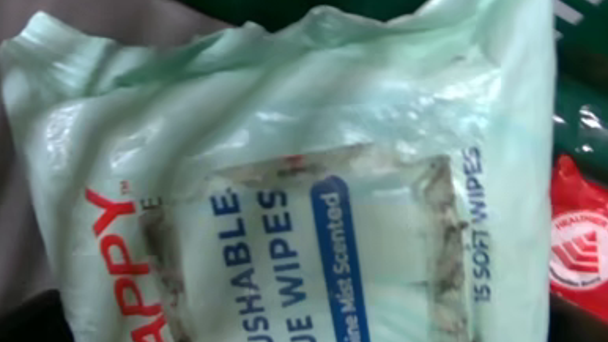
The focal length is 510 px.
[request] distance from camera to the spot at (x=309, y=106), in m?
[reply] The spot at (x=309, y=106) lies at roughly 0.062 m from the camera.
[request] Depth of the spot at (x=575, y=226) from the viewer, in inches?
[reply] Seen from the camera, the spot at (x=575, y=226) lies at a depth of 3.6 in.
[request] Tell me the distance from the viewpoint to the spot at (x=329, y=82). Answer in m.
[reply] The estimated depth of the spot at (x=329, y=82) from the camera is 0.062 m.
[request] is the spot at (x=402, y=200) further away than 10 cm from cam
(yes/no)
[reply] No
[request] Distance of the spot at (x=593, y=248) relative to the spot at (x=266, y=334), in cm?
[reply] The spot at (x=266, y=334) and the spot at (x=593, y=248) sit about 6.1 cm from each other.
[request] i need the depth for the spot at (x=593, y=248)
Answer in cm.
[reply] The spot at (x=593, y=248) is at a depth of 9.2 cm.
